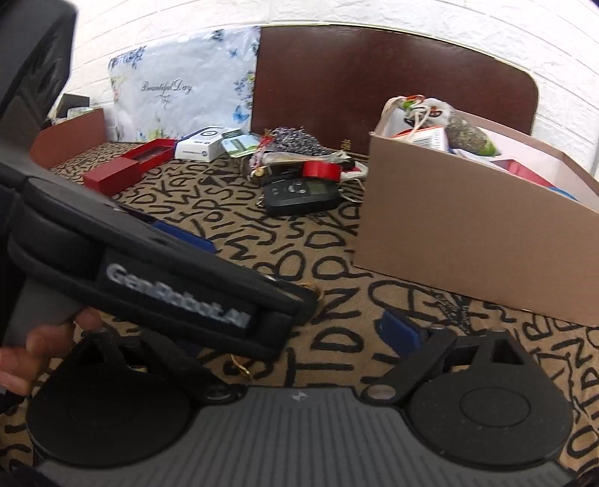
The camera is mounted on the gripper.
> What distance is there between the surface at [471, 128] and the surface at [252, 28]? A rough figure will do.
about 40 cm
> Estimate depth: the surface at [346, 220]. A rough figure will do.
about 30 cm
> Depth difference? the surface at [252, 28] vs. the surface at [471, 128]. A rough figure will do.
about 12 cm
